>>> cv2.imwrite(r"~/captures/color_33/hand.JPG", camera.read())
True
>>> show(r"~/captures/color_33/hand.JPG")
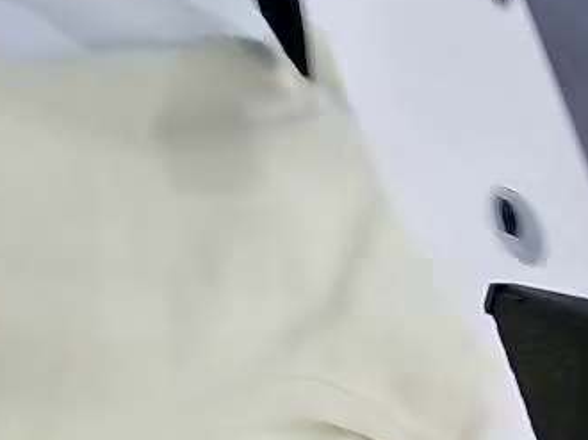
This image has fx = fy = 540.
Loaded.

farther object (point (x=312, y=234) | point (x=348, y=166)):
Point (x=348, y=166)
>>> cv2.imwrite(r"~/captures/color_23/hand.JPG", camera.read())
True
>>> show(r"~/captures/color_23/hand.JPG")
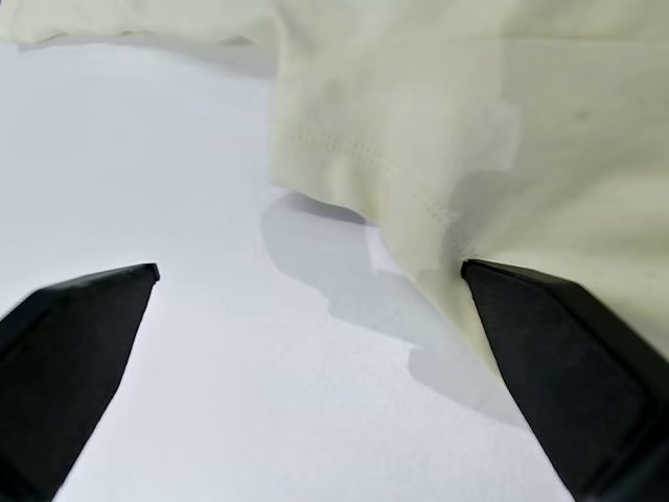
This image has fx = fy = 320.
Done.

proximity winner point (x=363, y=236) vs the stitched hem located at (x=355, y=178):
The stitched hem located at (x=355, y=178)
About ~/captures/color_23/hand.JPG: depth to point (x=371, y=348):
12.4 centimeters
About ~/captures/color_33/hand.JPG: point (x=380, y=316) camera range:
26.0 centimeters
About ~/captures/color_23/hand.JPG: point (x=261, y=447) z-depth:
13.4 centimeters
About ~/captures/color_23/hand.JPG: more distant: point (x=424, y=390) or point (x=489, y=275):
Point (x=424, y=390)
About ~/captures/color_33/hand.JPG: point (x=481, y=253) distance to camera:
34.1 centimeters
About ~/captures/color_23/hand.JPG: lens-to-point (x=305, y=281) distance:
13.6 centimeters
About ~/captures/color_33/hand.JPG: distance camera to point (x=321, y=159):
28.3 centimeters
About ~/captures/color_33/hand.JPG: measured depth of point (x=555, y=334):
8.6 centimeters
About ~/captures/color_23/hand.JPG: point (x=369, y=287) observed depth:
12.6 centimeters
